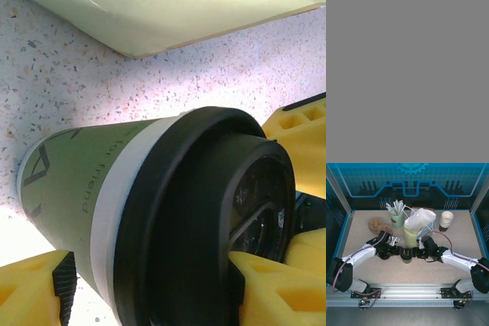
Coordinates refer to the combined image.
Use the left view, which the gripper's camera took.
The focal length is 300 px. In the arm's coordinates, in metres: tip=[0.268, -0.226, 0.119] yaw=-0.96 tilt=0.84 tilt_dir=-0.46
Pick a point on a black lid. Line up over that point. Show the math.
Black lid: at (205, 226)
Spot straight below the gripper: (146, 266)
Gap right in the picture ≈ 0.001 m
Gap up in the picture ≈ 0.017 m
Picture right, in the arm's axes = (cos(yaw), sin(yaw)) = (cos(-0.96), sin(-0.96)) = (0.574, -0.819)
Picture up, in the arm's axes = (-sin(yaw), cos(yaw)) = (0.819, 0.574)
Move = gap right × picture right + gap up × picture up = 0.001 × (0.574, -0.819) + 0.017 × (0.819, 0.574) = (0.014, 0.009) m
Target = tip + move = (0.268, -0.226) + (0.014, 0.009) = (0.282, -0.217) m
Length of the move = √(0.014² + 0.009²) = 0.017 m
Lined up already (within 0.02 m)? 0.017 < 0.02, so yes
